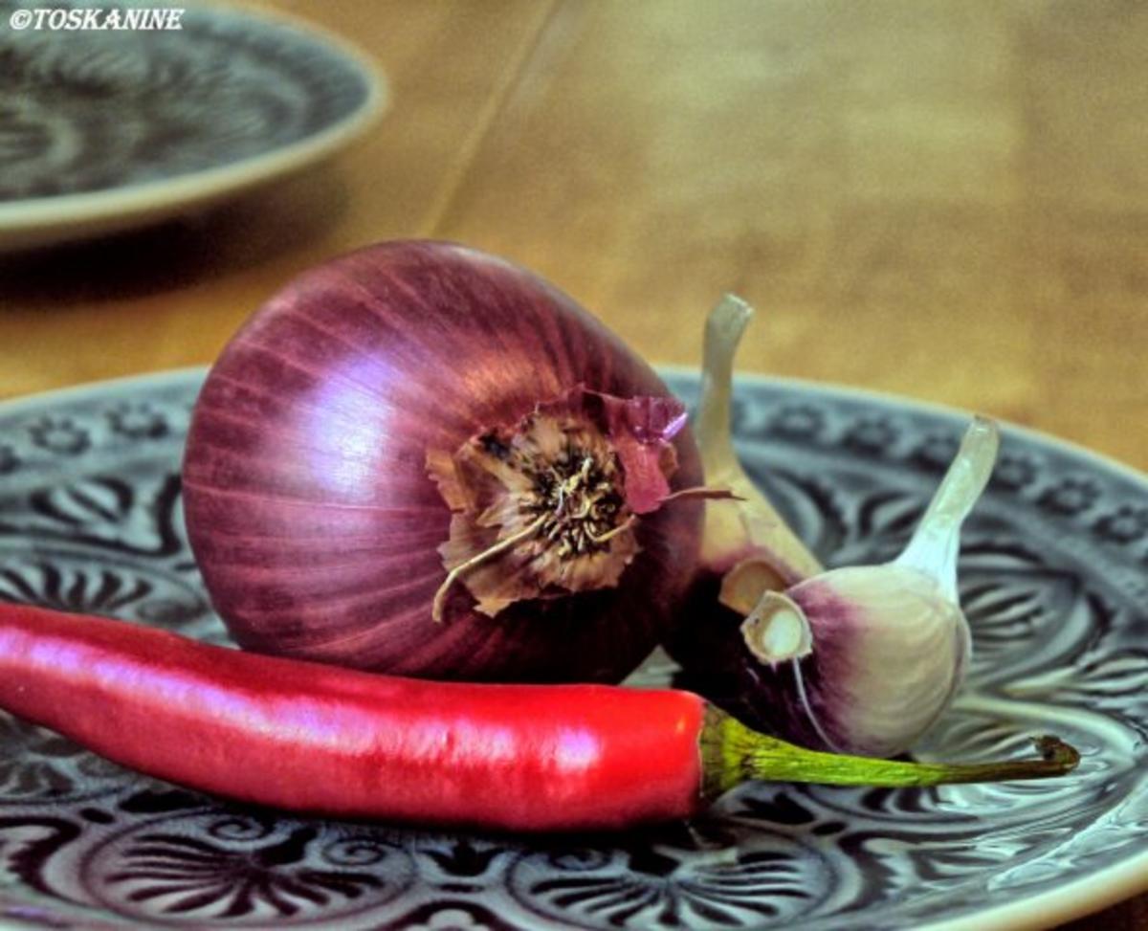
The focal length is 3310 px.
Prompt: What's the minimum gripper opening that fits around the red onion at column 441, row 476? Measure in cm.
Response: 6.8

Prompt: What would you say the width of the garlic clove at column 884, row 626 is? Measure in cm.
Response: 2.5

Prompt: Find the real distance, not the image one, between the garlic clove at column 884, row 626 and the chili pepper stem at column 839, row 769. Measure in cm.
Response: 3.1

